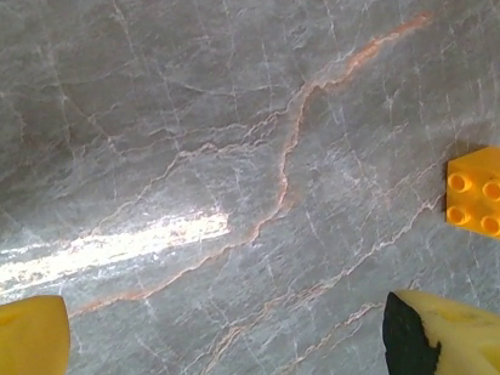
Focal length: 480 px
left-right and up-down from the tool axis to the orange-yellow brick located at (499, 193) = right by 12 cm and down by 4 cm
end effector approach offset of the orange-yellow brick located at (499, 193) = 11 cm
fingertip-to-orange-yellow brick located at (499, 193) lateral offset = right by 12 cm
